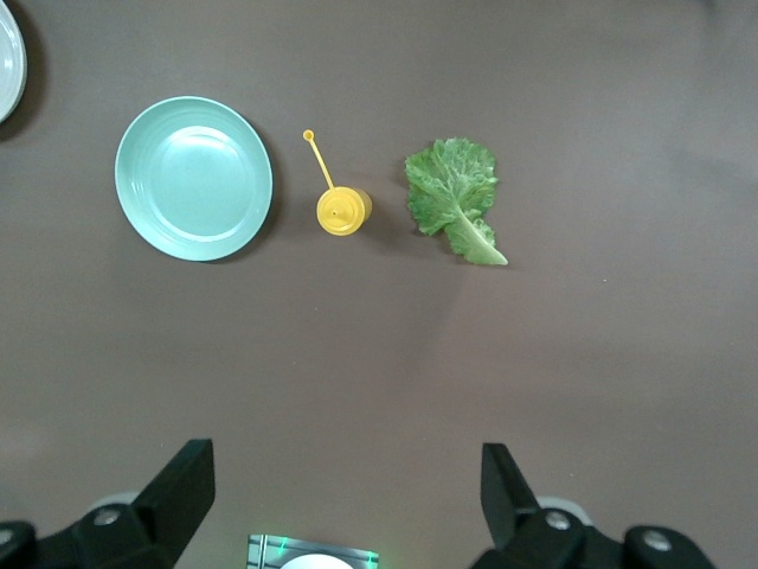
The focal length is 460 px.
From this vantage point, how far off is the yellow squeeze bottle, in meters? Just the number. 0.438
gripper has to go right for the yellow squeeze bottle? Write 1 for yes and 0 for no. 0
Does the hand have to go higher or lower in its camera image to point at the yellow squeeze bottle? up
